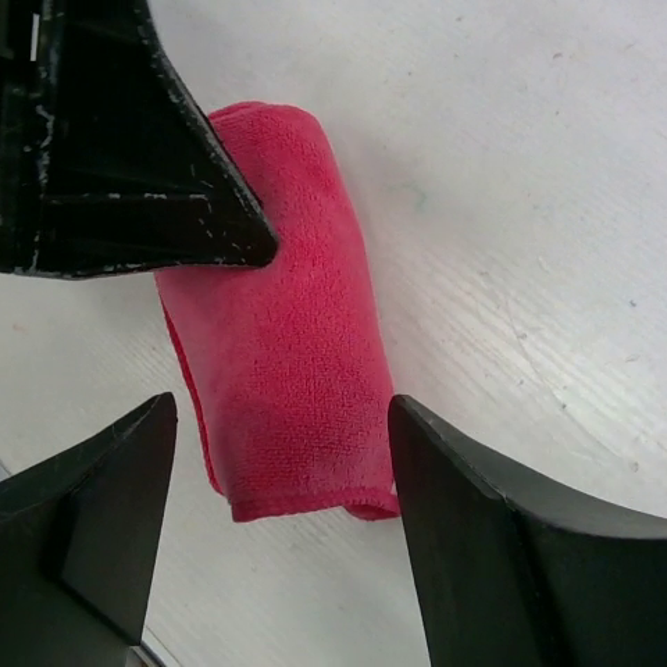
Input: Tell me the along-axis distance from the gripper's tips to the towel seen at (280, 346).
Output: Something like 3.0 centimeters.
